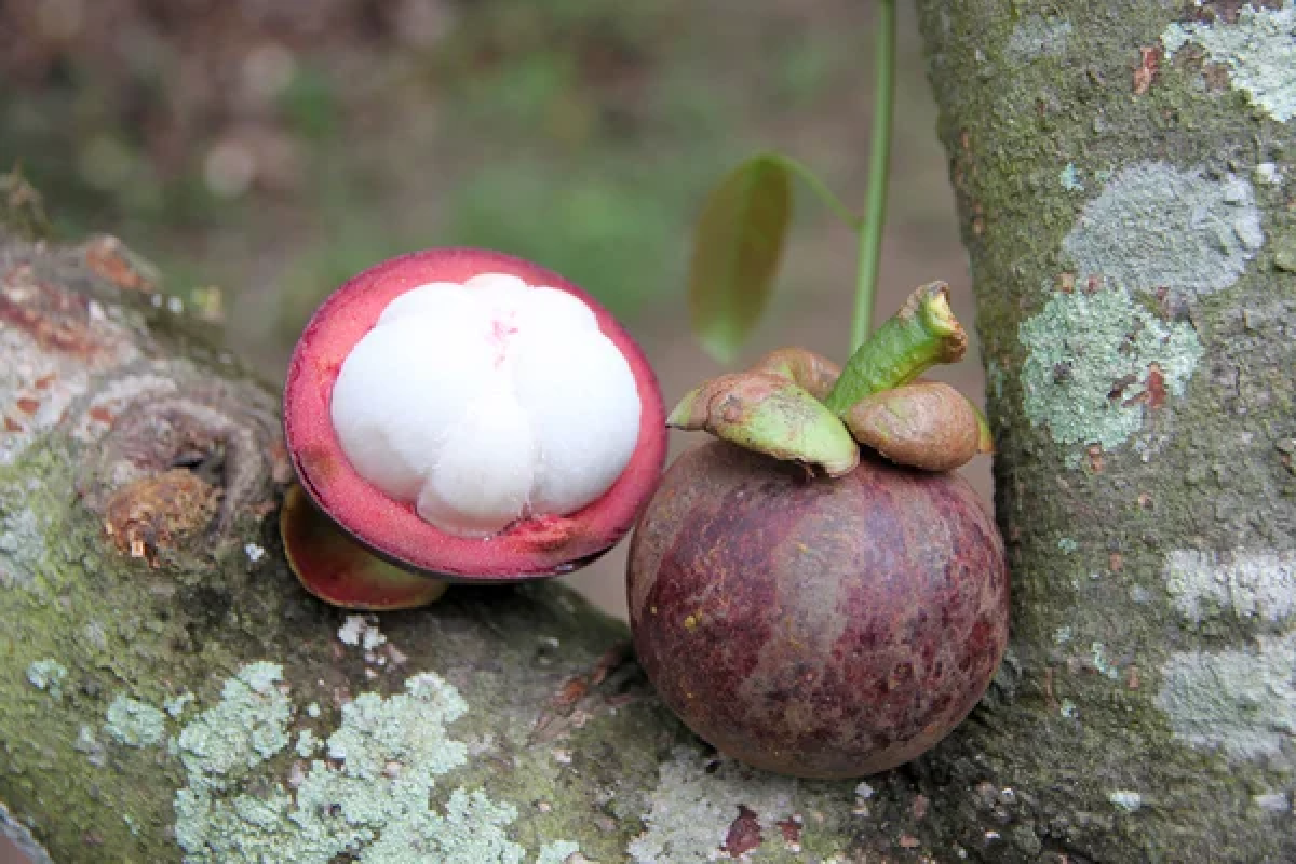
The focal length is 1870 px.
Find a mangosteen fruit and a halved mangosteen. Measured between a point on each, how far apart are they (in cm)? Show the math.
Mangosteen fruit: pixel (826, 560), depth ≈ 27.1 cm
Halved mangosteen: pixel (474, 417), depth ≈ 29.7 cm
Difference in the image plane ≈ 5.7 cm
Depth difference = 29.7 - 27.1 = 2.6 cm
Total distance = √(difference in the image plane² + depth difference²) = √(5.7² + 2.6²) = 6.3 cm
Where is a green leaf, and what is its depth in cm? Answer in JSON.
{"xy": [737, 253], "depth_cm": 37.8}
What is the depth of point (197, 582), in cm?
29.3
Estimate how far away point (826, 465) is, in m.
0.27
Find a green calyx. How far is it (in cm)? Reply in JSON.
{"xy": [849, 400], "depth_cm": 28.2}
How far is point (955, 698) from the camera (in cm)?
27.5
